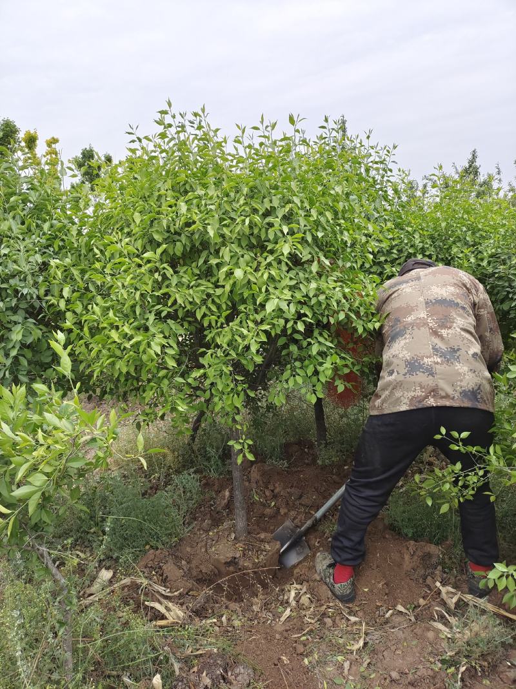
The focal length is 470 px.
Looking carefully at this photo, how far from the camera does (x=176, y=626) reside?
2.51 m

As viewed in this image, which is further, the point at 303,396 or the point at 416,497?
the point at 303,396

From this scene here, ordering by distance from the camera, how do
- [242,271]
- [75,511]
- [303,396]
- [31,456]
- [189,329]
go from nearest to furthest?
[31,456], [242,271], [189,329], [75,511], [303,396]

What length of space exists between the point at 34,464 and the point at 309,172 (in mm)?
2192

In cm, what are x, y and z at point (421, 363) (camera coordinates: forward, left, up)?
(251, -87, -10)

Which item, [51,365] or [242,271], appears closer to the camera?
[242,271]

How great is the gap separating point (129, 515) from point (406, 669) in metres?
1.90

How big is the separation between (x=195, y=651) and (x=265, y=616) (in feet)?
1.68

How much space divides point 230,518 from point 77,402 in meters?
2.25

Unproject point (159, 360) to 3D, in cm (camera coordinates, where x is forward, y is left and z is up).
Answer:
(265, 55, -9)

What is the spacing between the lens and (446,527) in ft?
10.3

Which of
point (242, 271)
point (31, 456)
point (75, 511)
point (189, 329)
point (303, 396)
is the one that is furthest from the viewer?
point (303, 396)

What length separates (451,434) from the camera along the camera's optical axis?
253 centimetres

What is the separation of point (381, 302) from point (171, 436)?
2699mm

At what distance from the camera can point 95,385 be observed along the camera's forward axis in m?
3.28

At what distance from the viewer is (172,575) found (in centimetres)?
291

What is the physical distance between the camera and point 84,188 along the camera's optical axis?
10.3 ft

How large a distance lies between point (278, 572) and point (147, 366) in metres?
1.68

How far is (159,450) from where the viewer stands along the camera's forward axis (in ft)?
5.44

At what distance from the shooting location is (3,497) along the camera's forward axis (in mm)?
1616

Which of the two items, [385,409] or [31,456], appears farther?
[385,409]

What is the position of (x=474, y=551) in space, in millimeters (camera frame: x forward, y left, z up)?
(2697, -1236, -1179)

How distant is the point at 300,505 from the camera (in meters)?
3.62
